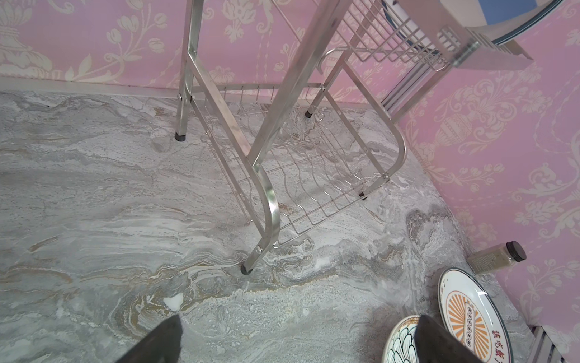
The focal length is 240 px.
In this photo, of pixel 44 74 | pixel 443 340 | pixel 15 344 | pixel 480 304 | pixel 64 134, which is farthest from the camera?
pixel 480 304

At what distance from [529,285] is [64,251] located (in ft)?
3.157

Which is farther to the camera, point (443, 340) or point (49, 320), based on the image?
point (49, 320)

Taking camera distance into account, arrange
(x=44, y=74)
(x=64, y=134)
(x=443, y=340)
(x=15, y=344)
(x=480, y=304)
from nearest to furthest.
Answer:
(x=443, y=340) → (x=15, y=344) → (x=64, y=134) → (x=44, y=74) → (x=480, y=304)

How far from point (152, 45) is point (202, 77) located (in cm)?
19.0

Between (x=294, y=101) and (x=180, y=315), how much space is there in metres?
0.260

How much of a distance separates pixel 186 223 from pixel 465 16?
408mm

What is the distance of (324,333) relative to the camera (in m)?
0.344

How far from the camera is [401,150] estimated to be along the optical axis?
44.1cm

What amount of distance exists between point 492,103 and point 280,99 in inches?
28.27

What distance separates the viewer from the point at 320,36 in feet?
0.501

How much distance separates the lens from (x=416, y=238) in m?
0.551

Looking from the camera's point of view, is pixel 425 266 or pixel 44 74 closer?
pixel 44 74

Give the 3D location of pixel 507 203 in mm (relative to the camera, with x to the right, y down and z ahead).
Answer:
(587, 56, 629)

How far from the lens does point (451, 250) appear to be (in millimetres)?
589

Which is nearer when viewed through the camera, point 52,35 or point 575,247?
point 52,35

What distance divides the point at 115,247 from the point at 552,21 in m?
0.927

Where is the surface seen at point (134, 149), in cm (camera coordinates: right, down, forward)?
(-22.6, -4.2, 36.3)

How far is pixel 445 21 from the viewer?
113 mm

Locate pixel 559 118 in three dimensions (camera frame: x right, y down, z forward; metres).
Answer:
(0.621, -0.134, 0.540)

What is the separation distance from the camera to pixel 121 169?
13.40 inches

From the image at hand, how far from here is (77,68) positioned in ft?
1.255

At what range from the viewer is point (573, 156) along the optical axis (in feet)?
1.734
